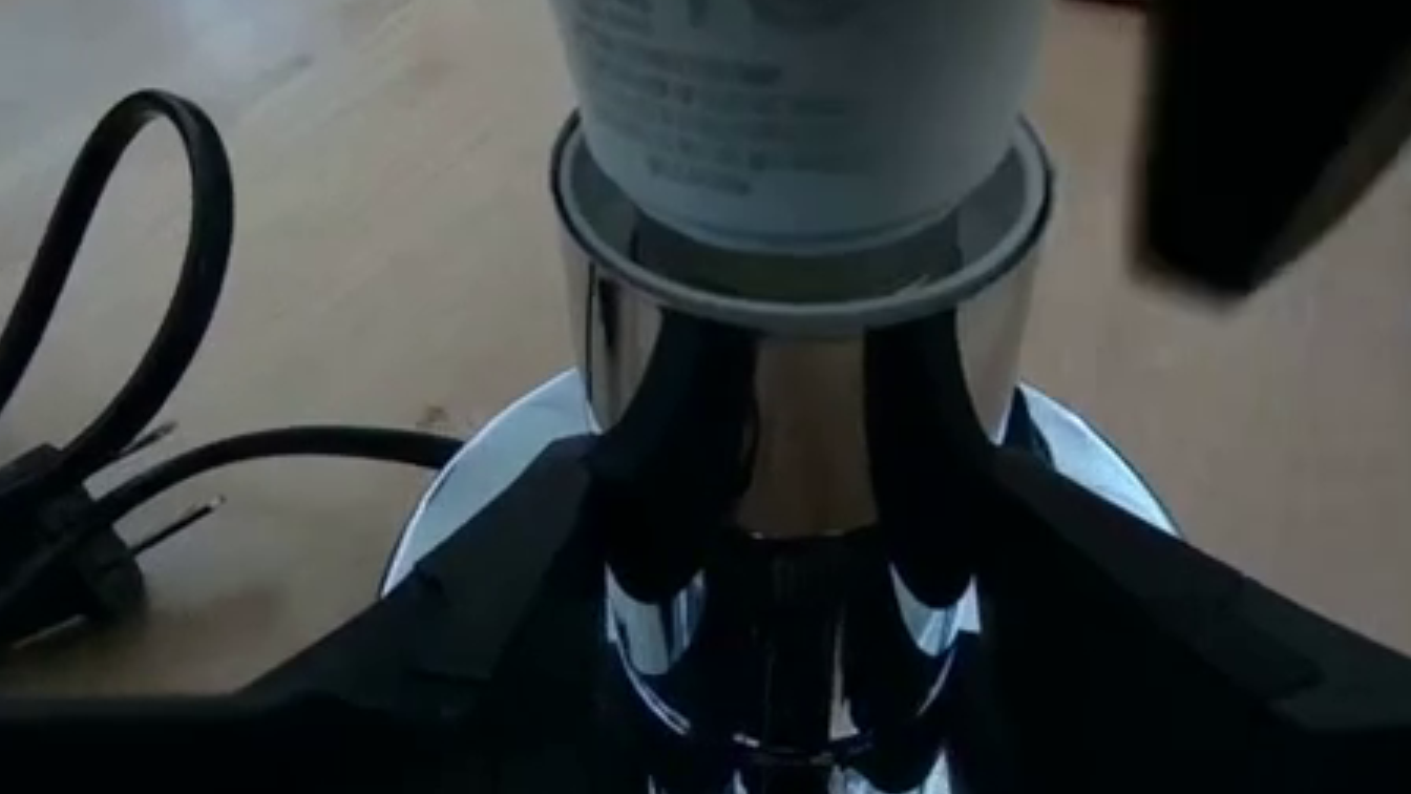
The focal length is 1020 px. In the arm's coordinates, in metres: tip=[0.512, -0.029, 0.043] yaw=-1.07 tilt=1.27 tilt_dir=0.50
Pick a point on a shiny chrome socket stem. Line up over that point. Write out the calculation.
Shiny chrome socket stem: at (773, 417)
Going straight down, the gripper lands at: (785, 689)
Offset right in the picture ≈ -0.003 m
Offset up in the picture ≈ -0.016 m, after correcting for the viewing angle (in raw pixels, the point is above the landing spot)
Picture right, in the arm's axes = (cos(yaw), sin(yaw)) = (cos(-1.07), sin(-1.07)) = (0.480, -0.877)
Picture up, in the arm's axes = (-sin(yaw), cos(yaw)) = (0.877, 0.480)
Move = offset right × picture right + offset up × picture up = -0.003 × (0.480, -0.877) + (-0.016) × (0.877, 0.480) = (-0.015, -0.005) m
Target = tip + move = (0.512, -0.029) + (-0.015, -0.005) = (0.497, -0.034) m
Length of the move = √((-0.015)² + (-0.005)²) = 0.016 m
Already lined up (within 0.02 m)? 0.016 < 0.02, so yes
